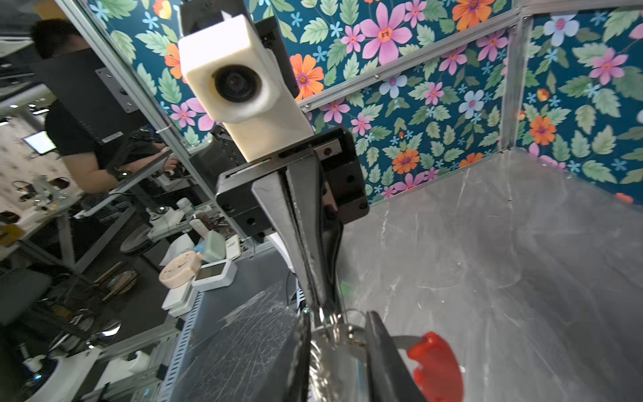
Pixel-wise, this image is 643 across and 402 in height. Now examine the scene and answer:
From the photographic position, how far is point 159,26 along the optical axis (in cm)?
52.0

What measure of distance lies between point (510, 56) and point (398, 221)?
1.912 feet

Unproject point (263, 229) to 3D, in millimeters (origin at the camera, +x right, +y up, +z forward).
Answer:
(-57, -26, 174)

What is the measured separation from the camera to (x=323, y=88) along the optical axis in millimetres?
646

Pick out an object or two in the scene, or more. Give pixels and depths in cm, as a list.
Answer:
- grey plate (341, 369): 6.6 cm

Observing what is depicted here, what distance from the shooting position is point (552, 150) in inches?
27.40

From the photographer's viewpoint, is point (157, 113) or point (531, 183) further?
point (531, 183)

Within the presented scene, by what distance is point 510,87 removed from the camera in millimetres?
737

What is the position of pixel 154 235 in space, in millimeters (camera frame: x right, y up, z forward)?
(-930, -194, 1145)

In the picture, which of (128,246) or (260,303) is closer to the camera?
(260,303)

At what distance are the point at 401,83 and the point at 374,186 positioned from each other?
1.106ft

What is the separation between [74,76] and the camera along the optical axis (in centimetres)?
59.5

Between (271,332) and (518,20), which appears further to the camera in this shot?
(518,20)

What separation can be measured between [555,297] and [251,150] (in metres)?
0.610

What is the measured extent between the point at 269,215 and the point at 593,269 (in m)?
0.663

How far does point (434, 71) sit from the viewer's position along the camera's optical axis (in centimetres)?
68.7

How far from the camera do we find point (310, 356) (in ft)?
0.221

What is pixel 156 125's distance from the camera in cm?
59.1
